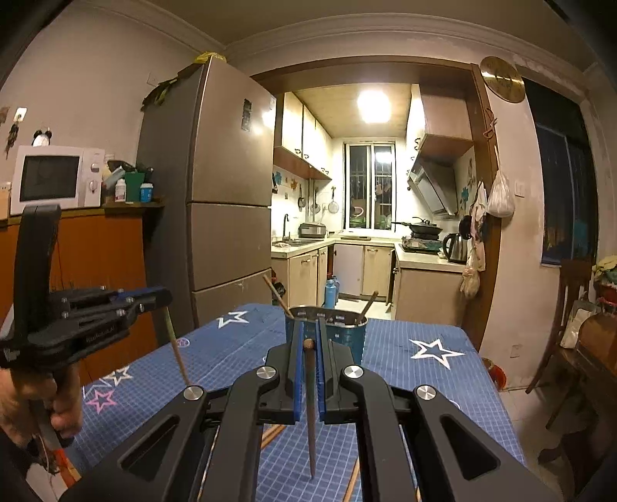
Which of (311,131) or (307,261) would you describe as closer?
(307,261)

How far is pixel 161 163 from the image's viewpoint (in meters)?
0.883

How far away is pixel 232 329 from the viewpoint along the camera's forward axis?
0.654 meters

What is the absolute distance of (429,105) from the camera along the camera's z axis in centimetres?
122.5

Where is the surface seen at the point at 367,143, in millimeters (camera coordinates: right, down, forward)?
(898, -1803, 3187)

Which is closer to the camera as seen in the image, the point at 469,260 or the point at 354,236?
the point at 469,260

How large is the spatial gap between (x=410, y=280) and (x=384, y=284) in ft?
4.935

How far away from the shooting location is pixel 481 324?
1118mm

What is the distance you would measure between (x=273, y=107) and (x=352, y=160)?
2424mm

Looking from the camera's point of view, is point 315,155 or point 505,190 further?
point 315,155

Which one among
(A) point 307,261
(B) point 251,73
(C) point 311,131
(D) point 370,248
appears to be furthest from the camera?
(D) point 370,248

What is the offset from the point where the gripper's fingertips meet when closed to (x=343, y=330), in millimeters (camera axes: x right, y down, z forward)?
(56, 74, 246)

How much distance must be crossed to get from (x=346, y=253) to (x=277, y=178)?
1282 mm

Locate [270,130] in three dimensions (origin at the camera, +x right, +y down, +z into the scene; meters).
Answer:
(-0.209, -0.744, 1.184)

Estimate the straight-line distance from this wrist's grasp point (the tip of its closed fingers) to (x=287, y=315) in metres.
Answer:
0.309

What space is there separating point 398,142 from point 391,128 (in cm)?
40.0

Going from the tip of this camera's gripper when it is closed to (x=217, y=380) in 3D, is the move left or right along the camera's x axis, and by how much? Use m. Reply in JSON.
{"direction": "left", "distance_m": 0.183}

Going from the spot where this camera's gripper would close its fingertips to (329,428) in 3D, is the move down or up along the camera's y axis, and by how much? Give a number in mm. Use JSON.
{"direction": "down", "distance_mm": 220}

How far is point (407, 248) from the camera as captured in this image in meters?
1.998

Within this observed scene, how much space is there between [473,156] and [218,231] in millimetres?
1717

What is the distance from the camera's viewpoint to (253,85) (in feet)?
3.152

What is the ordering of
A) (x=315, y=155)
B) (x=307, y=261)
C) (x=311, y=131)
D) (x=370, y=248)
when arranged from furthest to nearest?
(x=370, y=248) → (x=315, y=155) → (x=311, y=131) → (x=307, y=261)

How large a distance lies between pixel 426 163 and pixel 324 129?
5.426 ft

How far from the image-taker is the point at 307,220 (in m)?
3.516

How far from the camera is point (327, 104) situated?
2.163 meters

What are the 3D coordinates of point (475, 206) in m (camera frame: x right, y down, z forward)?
(0.989, -0.331, 1.123)

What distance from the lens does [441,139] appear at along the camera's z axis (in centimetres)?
130.4
